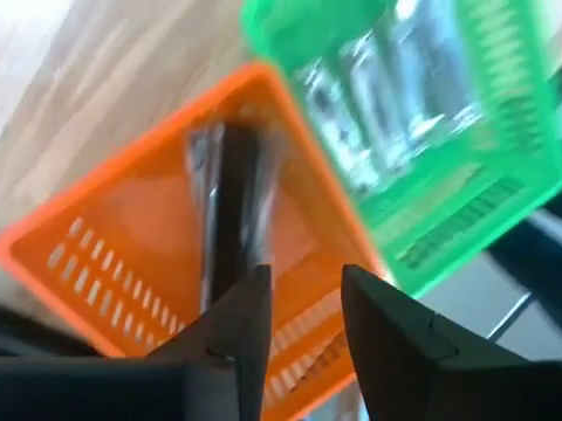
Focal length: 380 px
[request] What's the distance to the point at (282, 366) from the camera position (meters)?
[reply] Roughly 0.205 meters.
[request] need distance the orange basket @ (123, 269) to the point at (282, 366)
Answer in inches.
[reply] Roughly 3.9 inches.
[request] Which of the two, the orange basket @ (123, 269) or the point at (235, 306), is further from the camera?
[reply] The orange basket @ (123, 269).
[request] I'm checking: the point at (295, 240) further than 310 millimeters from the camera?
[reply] No.
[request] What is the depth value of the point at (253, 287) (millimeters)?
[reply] Roughly 87 millimeters.
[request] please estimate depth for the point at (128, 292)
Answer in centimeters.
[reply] Roughly 18.0 centimeters.
